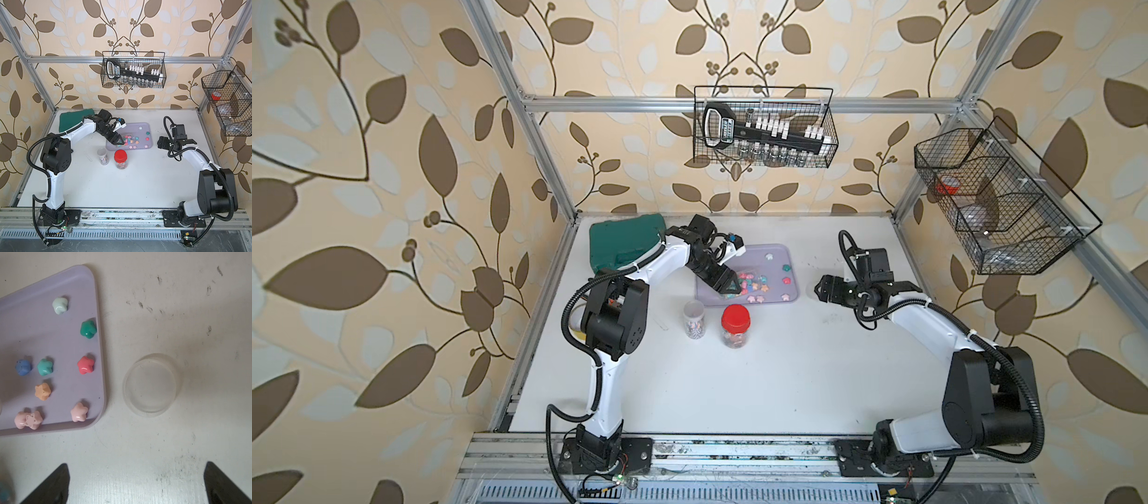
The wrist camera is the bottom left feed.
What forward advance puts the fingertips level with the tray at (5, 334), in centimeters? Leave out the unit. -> 22.2
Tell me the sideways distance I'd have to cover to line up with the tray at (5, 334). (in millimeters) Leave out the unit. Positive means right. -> -234
